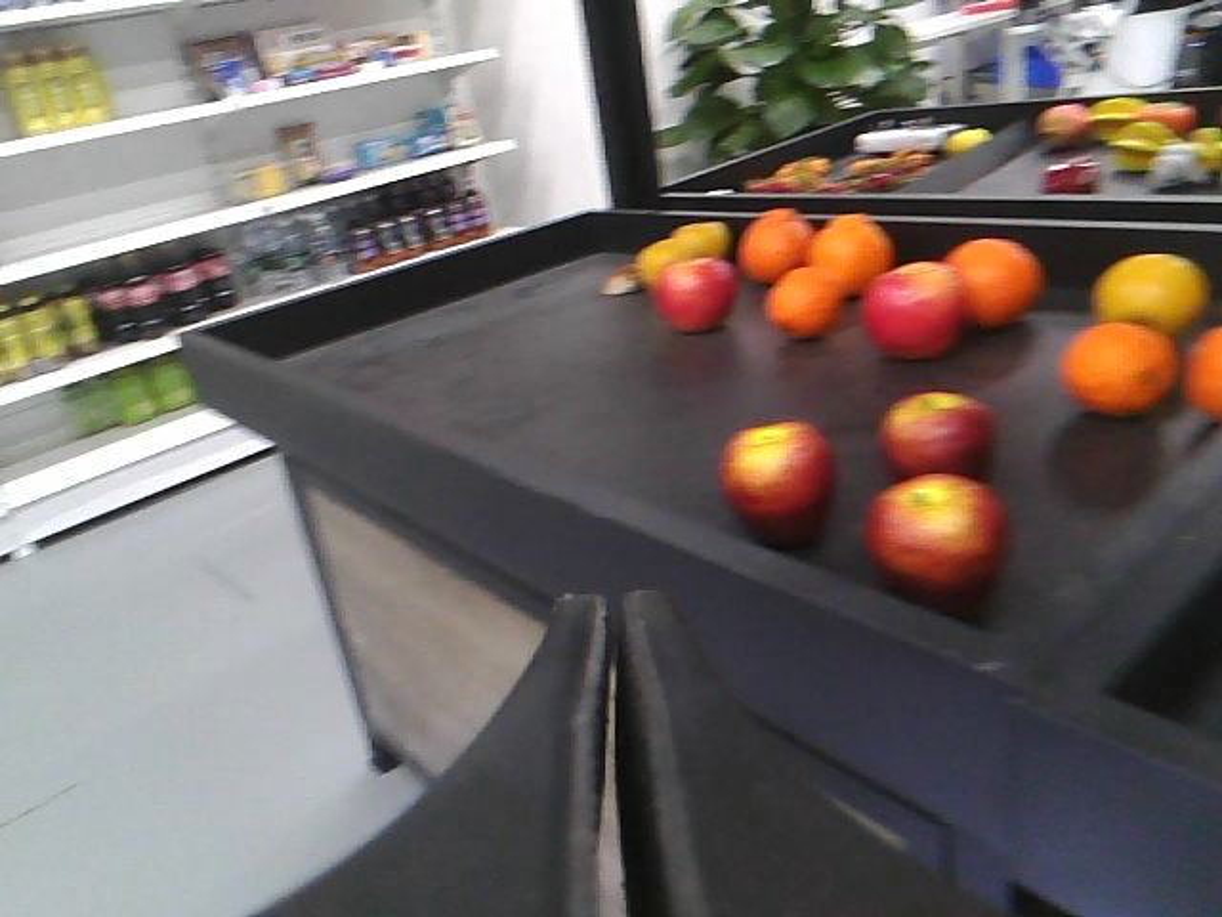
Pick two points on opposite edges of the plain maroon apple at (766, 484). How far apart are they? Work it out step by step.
Real span ~ 7.2 cm
Edges: (722, 484), (833, 484)
Apparent span = 833 - 722 = 111 px
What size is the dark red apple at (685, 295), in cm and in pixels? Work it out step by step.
Real span ~ 9.9 cm
Edges: (652, 295), (736, 295)
Apparent span = 736 - 652 = 84 px
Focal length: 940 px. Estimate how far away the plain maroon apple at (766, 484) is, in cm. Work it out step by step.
Depth = focal length * real span / apparent span = 940 * 7.2 / 111 = 61.0 cm
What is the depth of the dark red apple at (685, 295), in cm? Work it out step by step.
Depth = focal length * real span / apparent span = 940 * 9.9 / 84 = 110.8 cm
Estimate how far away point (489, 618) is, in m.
0.961
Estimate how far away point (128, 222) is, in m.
2.956
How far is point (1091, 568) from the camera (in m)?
0.457
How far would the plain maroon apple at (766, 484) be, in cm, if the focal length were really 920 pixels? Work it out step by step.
Depth = focal length * real span / apparent span = 920 * 7.2 / 111 = 59.7 cm
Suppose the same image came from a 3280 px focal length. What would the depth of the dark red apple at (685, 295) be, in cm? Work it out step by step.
Depth = focal length * real span / apparent span = 3280 * 9.9 / 84 = 386.6 cm
